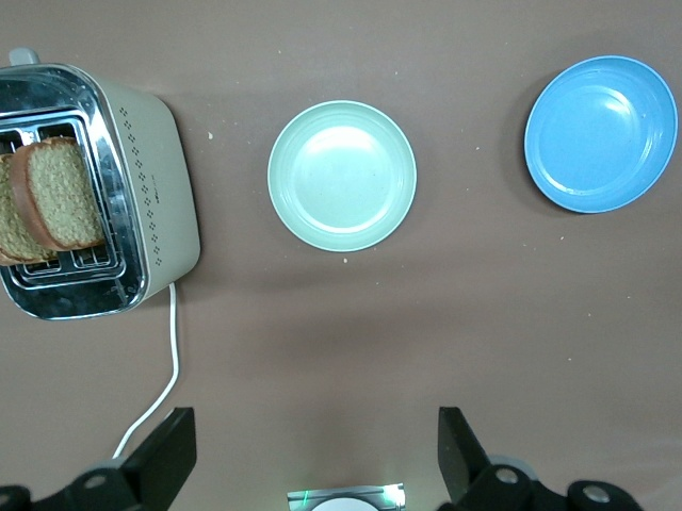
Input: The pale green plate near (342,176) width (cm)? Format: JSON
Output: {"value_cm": 19.8}
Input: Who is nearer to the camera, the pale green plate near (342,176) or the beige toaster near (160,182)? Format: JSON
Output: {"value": "beige toaster"}
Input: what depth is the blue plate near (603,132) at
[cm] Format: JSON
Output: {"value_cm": 54.7}
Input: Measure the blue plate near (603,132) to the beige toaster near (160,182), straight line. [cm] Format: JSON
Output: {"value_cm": 56.9}
